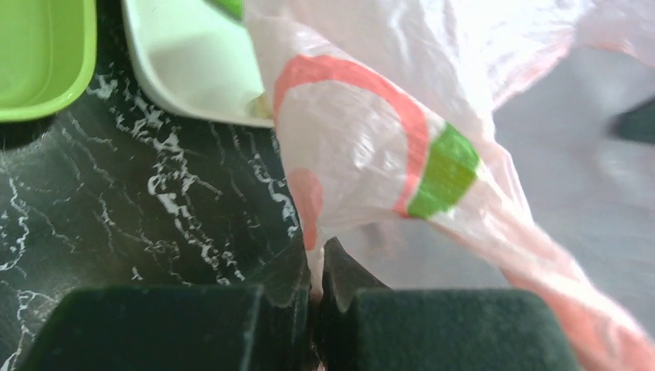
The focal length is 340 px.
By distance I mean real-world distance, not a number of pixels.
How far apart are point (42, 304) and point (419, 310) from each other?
379mm

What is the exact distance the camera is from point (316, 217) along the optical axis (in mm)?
113

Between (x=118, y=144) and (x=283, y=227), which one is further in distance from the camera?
(x=283, y=227)

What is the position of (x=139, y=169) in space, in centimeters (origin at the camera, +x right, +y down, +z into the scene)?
(-19.9, -2.1, 36.2)

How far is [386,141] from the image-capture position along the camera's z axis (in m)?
0.111

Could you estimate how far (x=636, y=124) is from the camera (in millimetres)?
185

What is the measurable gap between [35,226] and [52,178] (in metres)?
0.045

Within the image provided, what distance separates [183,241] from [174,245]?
0.011 meters

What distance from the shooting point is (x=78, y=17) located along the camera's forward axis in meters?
0.271

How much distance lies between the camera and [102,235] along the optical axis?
33.2 centimetres

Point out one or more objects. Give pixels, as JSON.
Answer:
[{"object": "film", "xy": [371, 131]}]

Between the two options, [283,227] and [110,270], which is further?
[283,227]

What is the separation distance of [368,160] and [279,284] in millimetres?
51

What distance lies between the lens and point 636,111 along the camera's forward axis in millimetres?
184

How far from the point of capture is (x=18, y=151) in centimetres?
28.9

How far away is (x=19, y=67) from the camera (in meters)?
0.290

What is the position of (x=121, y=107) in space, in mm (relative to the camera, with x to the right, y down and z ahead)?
(-213, -87, 353)

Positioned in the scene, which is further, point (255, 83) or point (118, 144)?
point (255, 83)
